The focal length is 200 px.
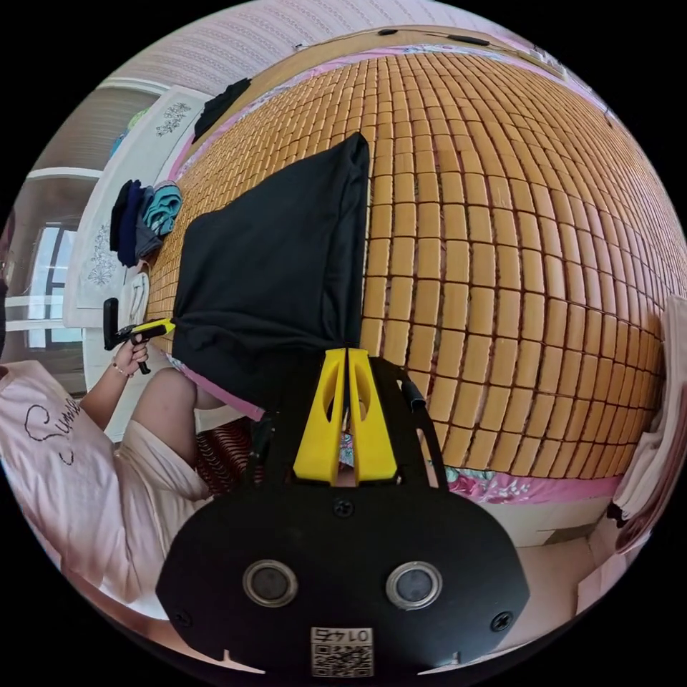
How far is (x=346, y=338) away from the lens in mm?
200

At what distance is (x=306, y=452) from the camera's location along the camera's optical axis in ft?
0.206

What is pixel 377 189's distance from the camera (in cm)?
17.8

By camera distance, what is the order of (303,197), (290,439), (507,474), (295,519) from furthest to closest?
(303,197), (507,474), (290,439), (295,519)

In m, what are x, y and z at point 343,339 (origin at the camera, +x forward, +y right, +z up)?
(0.201, -0.003, 0.011)

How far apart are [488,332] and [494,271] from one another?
2.10 inches

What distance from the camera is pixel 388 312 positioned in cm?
18.3

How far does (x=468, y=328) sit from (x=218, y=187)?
608 millimetres

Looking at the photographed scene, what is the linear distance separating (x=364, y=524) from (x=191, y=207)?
774 mm

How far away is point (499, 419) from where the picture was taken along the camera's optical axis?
141mm

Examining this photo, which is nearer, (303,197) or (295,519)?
(295,519)

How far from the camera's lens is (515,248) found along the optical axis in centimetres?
12.5

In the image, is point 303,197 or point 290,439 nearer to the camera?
point 290,439

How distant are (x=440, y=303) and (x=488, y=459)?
152mm

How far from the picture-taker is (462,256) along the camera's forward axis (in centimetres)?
14.9

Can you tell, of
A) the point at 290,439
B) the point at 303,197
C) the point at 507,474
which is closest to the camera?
the point at 290,439

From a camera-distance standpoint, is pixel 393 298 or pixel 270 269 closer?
pixel 393 298

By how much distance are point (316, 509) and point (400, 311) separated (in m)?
0.165

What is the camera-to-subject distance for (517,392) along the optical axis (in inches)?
5.27

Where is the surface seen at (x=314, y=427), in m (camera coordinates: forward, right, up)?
(0.072, -0.012, -0.029)

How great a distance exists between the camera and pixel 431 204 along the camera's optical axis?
0.512 feet

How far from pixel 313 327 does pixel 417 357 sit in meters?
0.113

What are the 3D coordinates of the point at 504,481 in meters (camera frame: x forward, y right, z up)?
(0.136, 0.156, -0.128)
